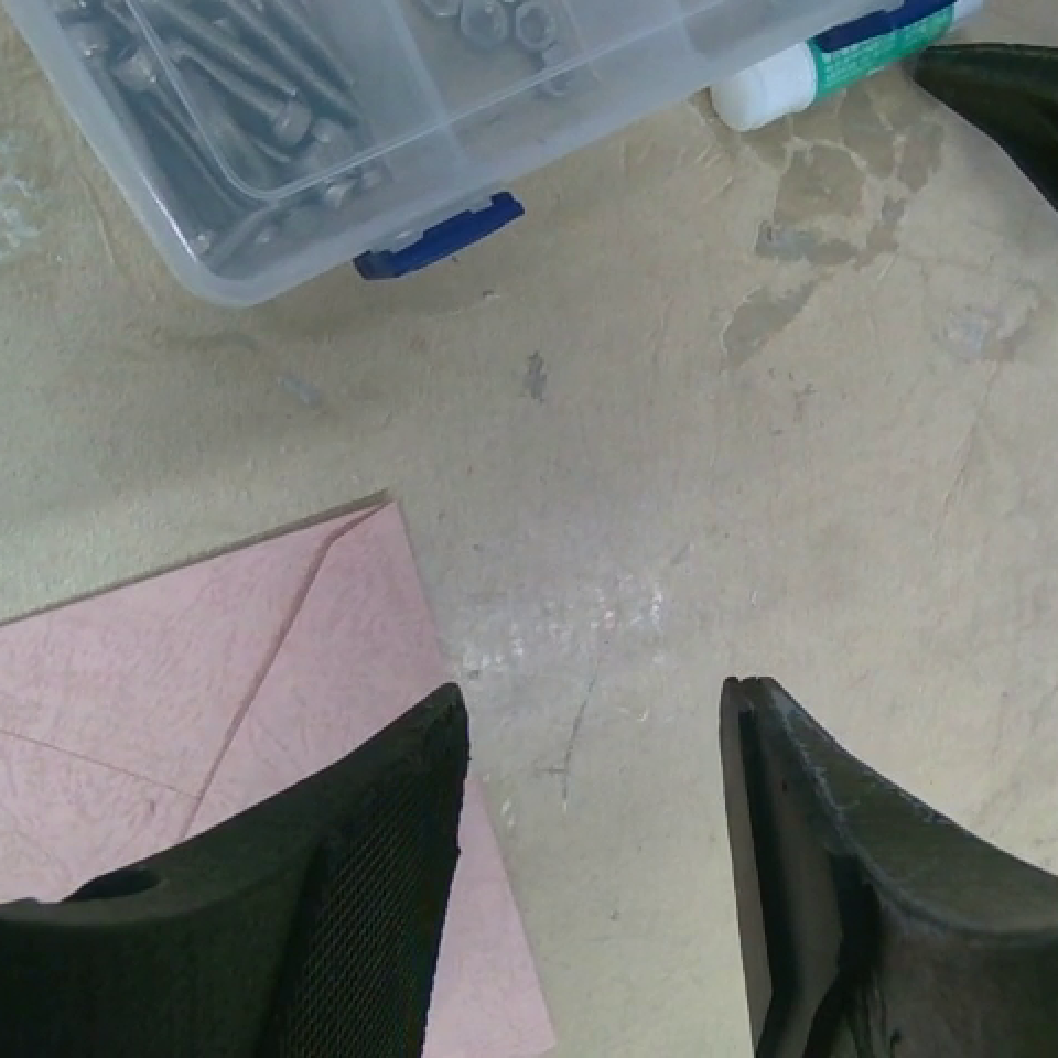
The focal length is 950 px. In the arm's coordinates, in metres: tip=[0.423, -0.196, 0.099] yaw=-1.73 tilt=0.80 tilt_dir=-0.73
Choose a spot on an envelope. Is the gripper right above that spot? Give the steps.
Envelope: at (51, 743)
Going straight down, the gripper lands at: (446, 577)
Gap right in the picture ≈ -0.082 m
Gap up in the picture ≈ -0.025 m
Picture right, in the arm's axes = (cos(yaw), sin(yaw)) = (cos(-1.73), sin(-1.73)) = (-0.159, -0.987)
Picture up, in the arm's axes = (-sin(yaw), cos(yaw)) = (0.987, -0.159)
Move = gap right · picture right + gap up · picture up = -0.082 · (-0.159, -0.987) + (-0.025) · (0.987, -0.159) = (-0.012, 0.085) m
Goal = tip + move = (0.423, -0.196) + (-0.012, 0.085) = (0.411, -0.111) m
Length of the move = √((-0.012)² + 0.085²) = 0.086 m
Lined up (within 0.02 m)? 0.086 ≥ 0.02, so no
